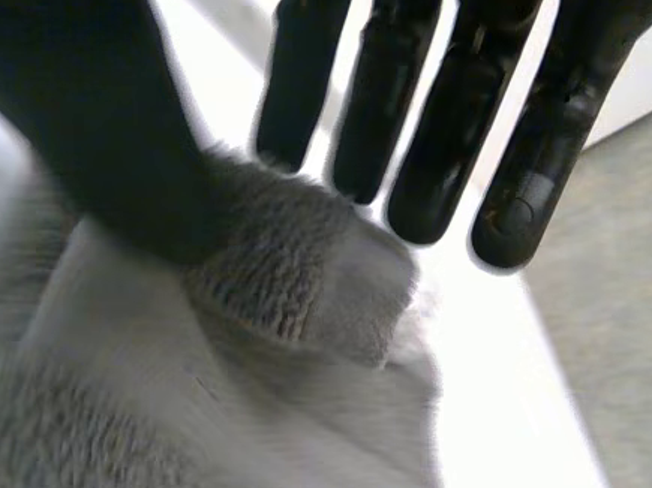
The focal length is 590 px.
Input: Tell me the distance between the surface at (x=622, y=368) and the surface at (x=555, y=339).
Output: about 9.2 cm
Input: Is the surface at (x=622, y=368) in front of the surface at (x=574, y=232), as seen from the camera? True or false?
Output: true
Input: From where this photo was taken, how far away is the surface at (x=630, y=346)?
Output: about 70.1 cm
